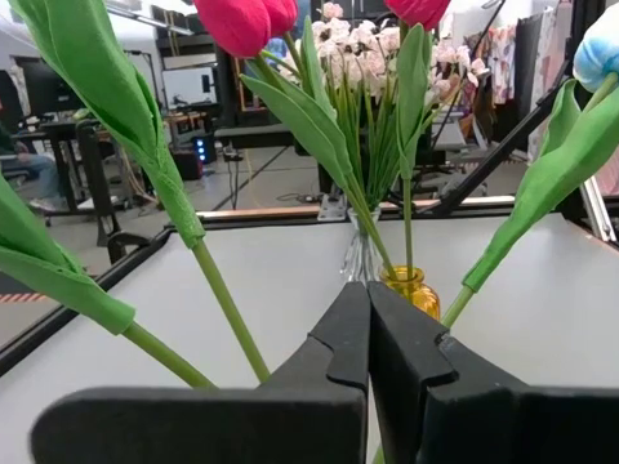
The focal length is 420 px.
further back: the surface at x=0, y=329 or the surface at x=231, y=213: surface at x=0, y=329
camera-to-surface at x=85, y=121 distance (m): 3.682
point-to-point distance the surface at x=85, y=121–the surface at x=288, y=222 (m): 3.567
